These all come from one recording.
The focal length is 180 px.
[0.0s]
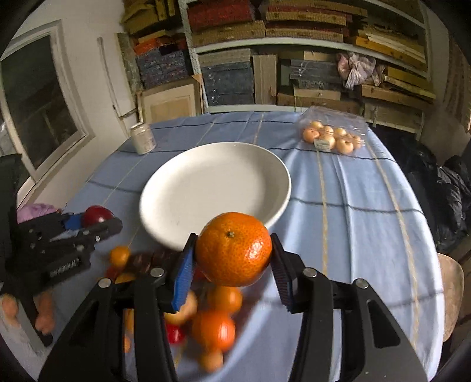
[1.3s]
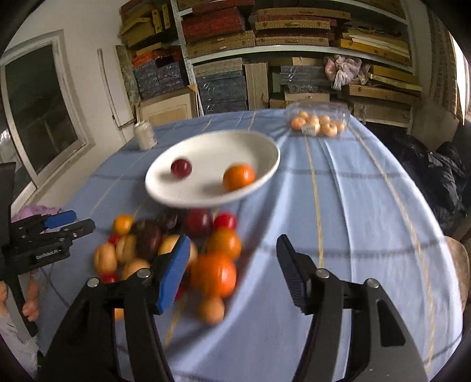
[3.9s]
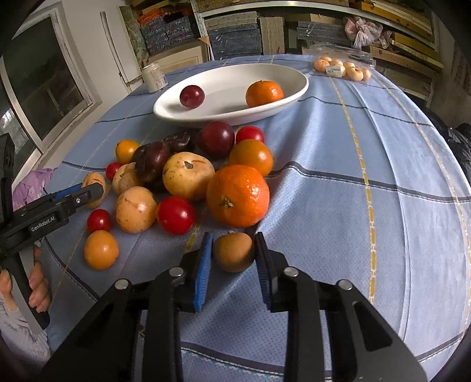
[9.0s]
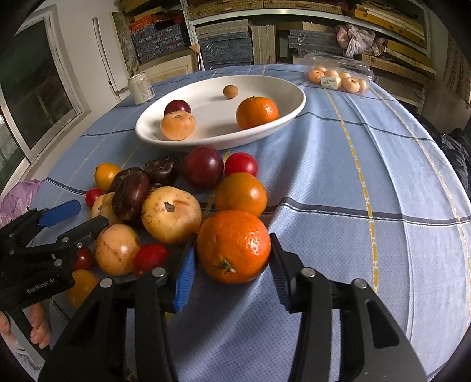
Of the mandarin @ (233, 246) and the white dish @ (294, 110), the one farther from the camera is the white dish.
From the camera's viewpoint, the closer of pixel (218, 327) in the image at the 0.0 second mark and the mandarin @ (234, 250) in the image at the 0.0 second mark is the mandarin @ (234, 250) in the image at the 0.0 second mark.
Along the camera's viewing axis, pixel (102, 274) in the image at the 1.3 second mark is 18.9 centimetres out.
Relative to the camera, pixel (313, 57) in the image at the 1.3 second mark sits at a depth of 100.8 centimetres.
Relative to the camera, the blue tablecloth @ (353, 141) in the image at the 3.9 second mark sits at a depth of 17.8 centimetres.
